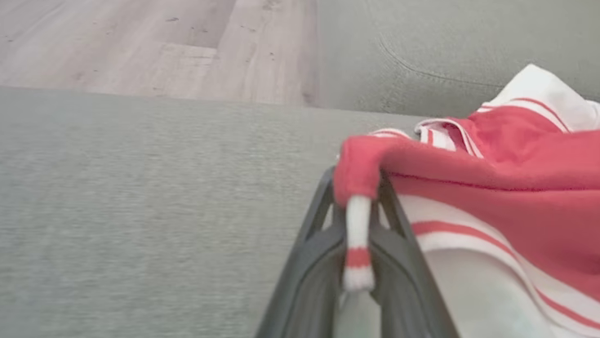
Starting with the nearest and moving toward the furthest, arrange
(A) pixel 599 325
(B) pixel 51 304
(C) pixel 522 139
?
(A) pixel 599 325
(B) pixel 51 304
(C) pixel 522 139

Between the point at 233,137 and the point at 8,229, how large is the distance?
11.2 cm

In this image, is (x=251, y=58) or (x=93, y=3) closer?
(x=251, y=58)

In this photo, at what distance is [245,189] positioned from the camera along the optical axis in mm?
208

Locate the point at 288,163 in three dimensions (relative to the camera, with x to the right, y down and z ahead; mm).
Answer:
(-6, -3, 227)

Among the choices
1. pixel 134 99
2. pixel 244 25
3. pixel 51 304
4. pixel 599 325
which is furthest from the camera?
pixel 244 25

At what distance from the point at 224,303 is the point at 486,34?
44.9 centimetres

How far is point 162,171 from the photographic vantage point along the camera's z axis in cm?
21.5

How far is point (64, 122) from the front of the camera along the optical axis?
0.792ft

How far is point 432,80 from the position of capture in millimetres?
426

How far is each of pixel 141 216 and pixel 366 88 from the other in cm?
33.9

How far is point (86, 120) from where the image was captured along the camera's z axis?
244 mm

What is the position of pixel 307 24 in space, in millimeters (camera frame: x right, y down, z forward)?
(24, -452, 1235)

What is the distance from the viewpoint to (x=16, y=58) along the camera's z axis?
944 mm

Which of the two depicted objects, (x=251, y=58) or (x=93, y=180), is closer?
(x=93, y=180)

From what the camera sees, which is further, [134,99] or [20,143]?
[134,99]

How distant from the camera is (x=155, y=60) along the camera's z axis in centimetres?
99.5

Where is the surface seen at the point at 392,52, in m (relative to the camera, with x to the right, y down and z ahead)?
(0.109, -0.137, 0.455)

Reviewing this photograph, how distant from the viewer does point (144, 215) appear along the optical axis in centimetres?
19.2

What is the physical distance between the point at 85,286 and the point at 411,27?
438 millimetres

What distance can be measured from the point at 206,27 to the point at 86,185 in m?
1.046

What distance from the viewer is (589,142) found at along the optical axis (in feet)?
0.700

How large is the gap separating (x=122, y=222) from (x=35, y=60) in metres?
0.948
